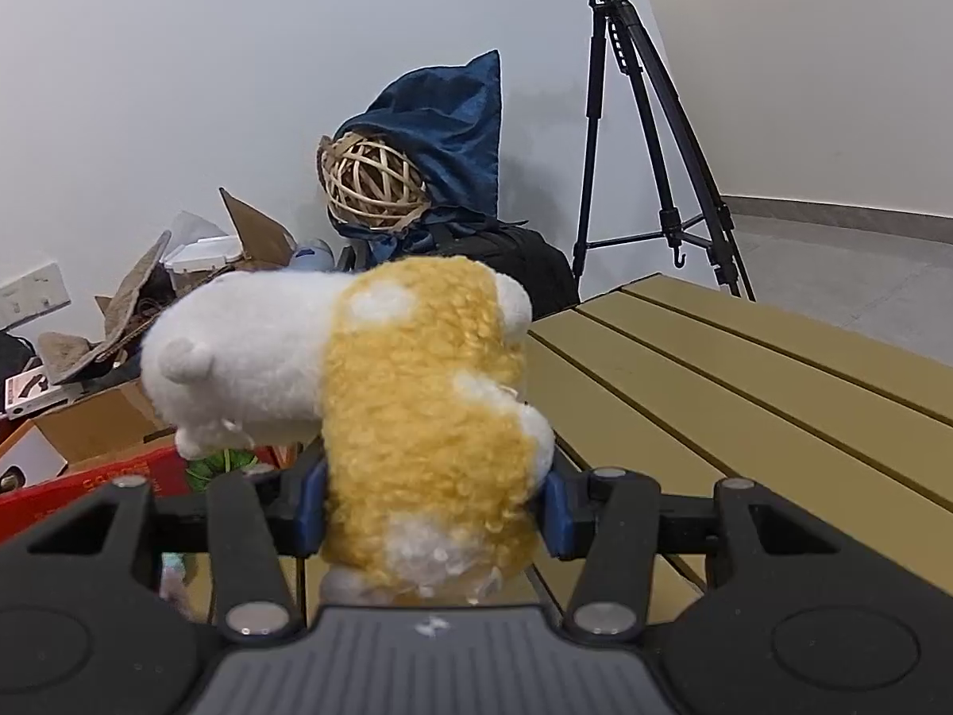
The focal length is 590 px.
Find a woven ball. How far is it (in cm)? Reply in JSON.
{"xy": [373, 186], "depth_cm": 97.2}
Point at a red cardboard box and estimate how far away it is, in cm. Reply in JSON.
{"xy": [90, 440], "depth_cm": 58.1}
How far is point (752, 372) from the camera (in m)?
0.37
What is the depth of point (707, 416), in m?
0.34
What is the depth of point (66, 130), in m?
0.98
